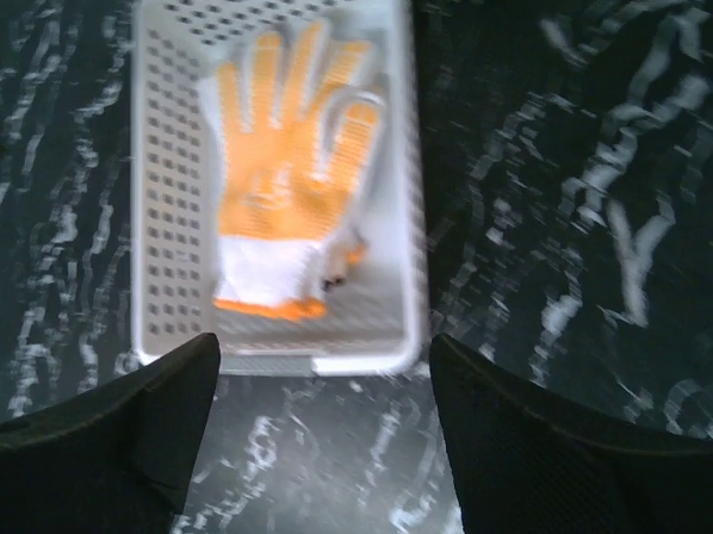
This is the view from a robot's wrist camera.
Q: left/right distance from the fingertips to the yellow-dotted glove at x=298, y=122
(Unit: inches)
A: Left: 1 in
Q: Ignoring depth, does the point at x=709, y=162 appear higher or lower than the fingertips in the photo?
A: Higher
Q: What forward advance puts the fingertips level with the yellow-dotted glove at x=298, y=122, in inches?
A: About 9 in
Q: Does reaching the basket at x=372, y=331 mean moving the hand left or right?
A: Right
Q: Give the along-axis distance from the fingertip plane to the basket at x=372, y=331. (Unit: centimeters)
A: About 12 cm
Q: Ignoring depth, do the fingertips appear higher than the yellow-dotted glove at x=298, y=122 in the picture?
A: No
